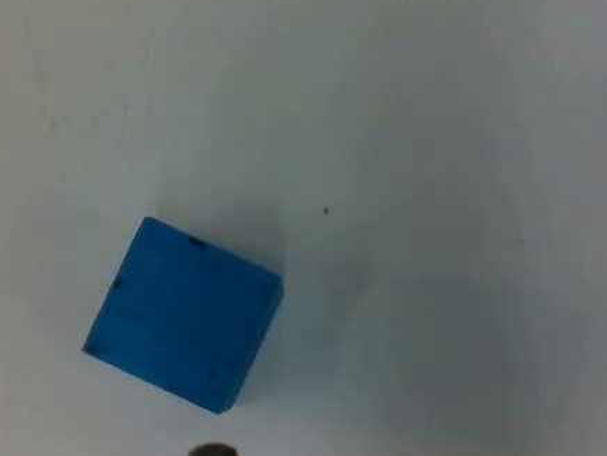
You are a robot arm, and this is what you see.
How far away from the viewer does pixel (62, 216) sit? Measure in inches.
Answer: 13.1 in
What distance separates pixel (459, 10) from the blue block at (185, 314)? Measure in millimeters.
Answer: 164 mm
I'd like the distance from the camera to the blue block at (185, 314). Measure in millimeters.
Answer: 275 mm
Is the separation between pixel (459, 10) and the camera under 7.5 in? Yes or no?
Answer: no
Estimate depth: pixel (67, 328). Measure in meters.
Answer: 0.325 m
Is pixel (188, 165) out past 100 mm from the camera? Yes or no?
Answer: yes
